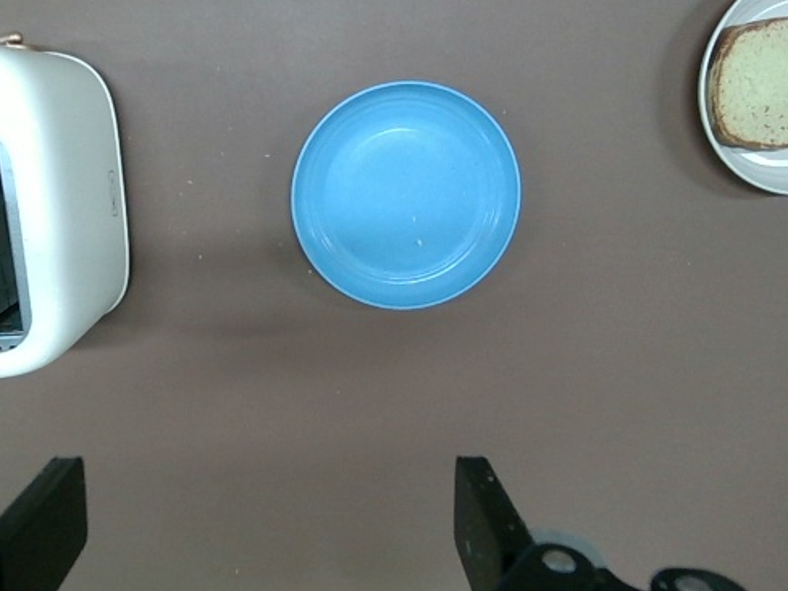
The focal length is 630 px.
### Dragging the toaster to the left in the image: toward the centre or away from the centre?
Away from the centre

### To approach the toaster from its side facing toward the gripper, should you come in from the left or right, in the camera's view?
Right

